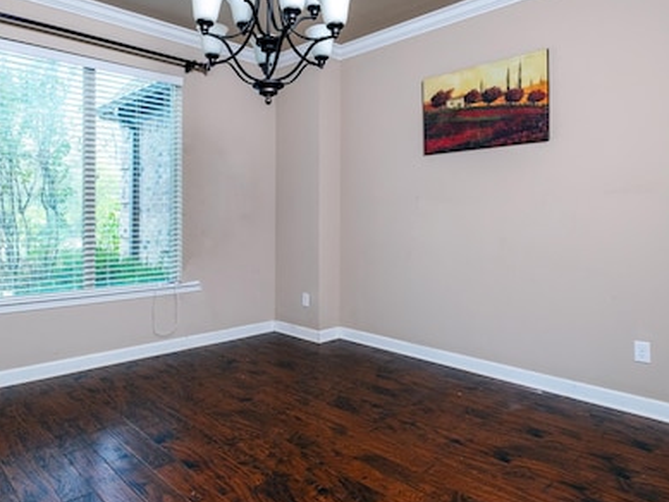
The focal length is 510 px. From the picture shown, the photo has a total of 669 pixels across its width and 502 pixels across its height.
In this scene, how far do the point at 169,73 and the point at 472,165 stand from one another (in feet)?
8.13

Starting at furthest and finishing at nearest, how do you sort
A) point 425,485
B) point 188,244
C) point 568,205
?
1. point 188,244
2. point 568,205
3. point 425,485

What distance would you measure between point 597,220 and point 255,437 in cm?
236

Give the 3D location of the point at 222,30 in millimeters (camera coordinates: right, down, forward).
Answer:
(-493, -969, 2122)

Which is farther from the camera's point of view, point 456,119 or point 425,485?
point 456,119

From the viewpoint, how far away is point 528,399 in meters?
3.36

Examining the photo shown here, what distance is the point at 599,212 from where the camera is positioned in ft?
10.7

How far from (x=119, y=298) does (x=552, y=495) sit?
298cm

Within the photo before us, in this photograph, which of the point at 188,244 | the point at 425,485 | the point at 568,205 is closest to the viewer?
the point at 425,485

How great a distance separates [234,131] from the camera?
14.6 ft

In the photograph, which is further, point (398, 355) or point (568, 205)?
point (398, 355)

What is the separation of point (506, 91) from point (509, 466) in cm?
235

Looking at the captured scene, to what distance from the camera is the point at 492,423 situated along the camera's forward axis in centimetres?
296

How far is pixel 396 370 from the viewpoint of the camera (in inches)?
151

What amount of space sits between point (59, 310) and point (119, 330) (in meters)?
0.50

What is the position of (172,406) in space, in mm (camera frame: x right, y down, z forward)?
(-971, 920, 2984)

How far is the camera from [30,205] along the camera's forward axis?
10.5 ft

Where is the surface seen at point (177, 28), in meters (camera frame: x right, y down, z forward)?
(-1.28, -1.81, 3.90)

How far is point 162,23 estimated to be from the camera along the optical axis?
3.78 m

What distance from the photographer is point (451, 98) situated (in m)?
3.82

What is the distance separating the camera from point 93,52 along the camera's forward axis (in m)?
3.46

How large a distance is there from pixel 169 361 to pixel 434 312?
2074mm

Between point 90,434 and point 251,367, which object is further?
point 251,367
